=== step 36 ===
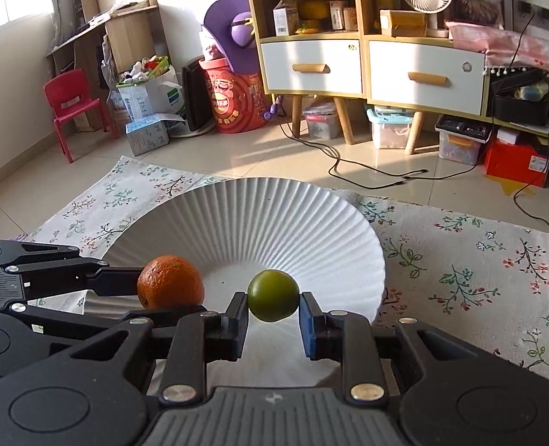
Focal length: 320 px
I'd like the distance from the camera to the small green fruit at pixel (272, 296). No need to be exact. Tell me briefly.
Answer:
Looks like 14 centimeters.
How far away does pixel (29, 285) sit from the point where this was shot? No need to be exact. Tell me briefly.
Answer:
Maybe 13 centimeters.
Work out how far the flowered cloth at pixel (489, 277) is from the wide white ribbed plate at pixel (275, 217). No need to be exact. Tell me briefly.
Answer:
It comes to 18 centimeters.
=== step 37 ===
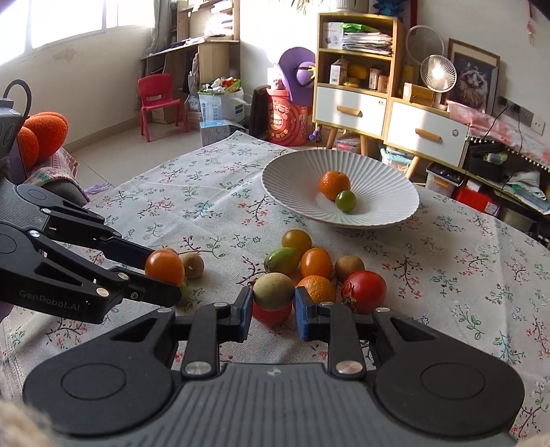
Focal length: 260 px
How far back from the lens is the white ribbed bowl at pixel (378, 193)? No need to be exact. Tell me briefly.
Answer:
The depth is 34 centimeters.
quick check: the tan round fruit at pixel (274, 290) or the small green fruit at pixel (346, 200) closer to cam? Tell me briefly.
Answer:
The tan round fruit is in front.
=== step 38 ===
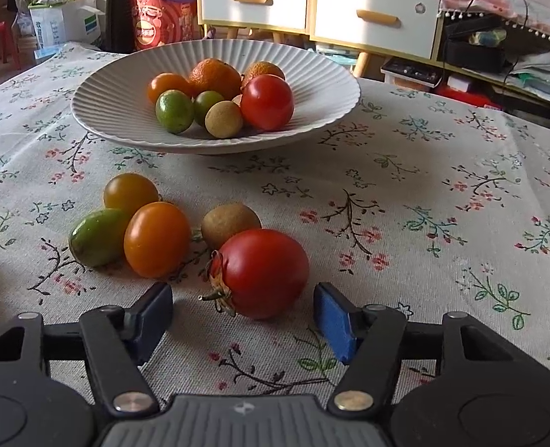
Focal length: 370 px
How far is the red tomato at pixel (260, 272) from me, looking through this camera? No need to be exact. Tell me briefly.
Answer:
14 centimeters or so.
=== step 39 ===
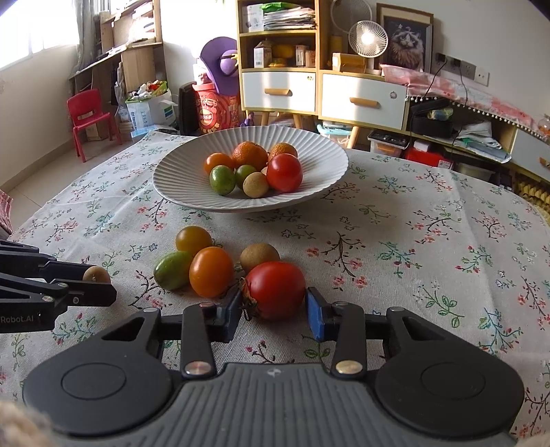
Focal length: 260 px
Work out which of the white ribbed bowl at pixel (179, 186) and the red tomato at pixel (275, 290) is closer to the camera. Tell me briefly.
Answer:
The red tomato is closer to the camera.
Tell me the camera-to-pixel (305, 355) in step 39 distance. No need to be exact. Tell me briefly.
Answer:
I'd estimate 14 centimeters.
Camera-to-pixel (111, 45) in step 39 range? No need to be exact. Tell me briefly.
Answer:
It's 149 centimeters away.
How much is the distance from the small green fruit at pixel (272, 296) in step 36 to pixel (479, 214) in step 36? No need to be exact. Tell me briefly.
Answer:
About 82 centimeters, straight-line.
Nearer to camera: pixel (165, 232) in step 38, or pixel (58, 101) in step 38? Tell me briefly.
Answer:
It's pixel (165, 232) in step 38.
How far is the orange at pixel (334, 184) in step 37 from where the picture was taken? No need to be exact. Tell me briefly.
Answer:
The depth is 33 centimeters.
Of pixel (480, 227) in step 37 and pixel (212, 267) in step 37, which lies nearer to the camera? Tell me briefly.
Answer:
That's pixel (212, 267) in step 37.
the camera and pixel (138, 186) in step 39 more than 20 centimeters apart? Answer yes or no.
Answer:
Yes.
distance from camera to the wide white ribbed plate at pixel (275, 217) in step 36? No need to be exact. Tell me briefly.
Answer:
Roughly 26 centimeters from the viewpoint.
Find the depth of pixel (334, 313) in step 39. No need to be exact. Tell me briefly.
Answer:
10 centimeters.
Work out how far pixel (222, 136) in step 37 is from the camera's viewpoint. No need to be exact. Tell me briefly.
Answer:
I'd estimate 147 centimeters.
